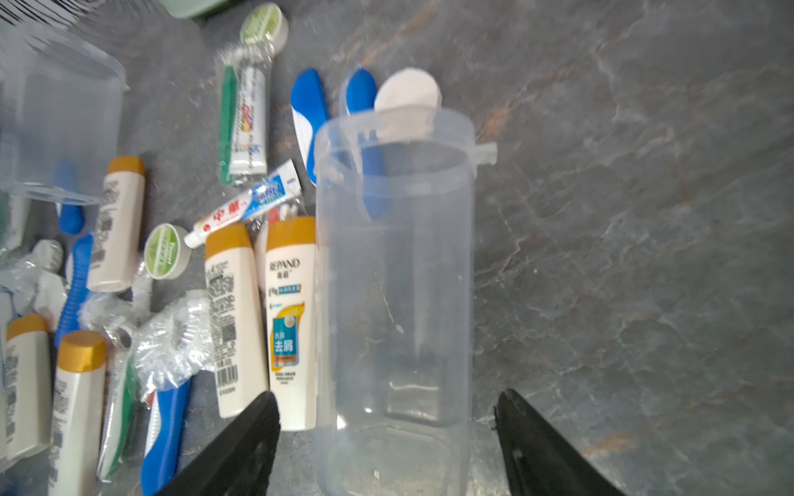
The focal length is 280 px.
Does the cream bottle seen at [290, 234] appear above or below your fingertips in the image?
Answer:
above
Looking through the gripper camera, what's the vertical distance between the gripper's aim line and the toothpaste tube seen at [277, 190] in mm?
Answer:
28 millimeters up
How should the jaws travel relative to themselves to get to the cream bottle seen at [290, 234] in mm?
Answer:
66 millimeters left, 13 millimeters up, 104 millimeters forward
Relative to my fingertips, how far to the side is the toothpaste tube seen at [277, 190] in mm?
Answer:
89 millimeters left
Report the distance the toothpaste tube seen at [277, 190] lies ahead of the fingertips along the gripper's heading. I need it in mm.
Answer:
148 millimeters
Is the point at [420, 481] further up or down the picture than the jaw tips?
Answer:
down
